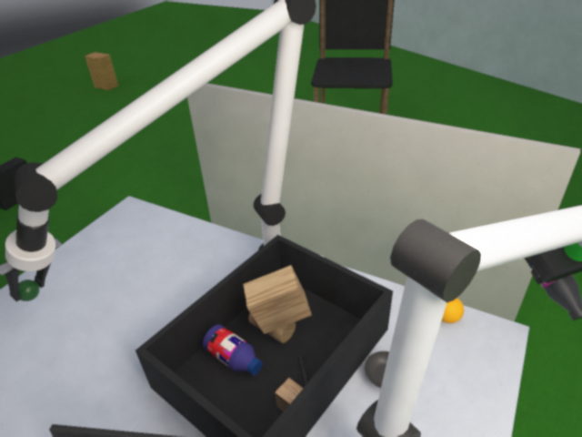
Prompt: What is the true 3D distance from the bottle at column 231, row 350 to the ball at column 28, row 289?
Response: roughly 40.7 centimetres

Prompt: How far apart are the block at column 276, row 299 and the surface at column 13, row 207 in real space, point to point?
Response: roughly 219.6 centimetres

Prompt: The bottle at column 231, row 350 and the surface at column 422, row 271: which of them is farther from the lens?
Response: the bottle at column 231, row 350

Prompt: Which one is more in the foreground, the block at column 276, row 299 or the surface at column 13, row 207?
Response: the block at column 276, row 299

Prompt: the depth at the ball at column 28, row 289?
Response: roughly 87.8 centimetres

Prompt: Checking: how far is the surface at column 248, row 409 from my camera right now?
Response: roughly 84.6 centimetres

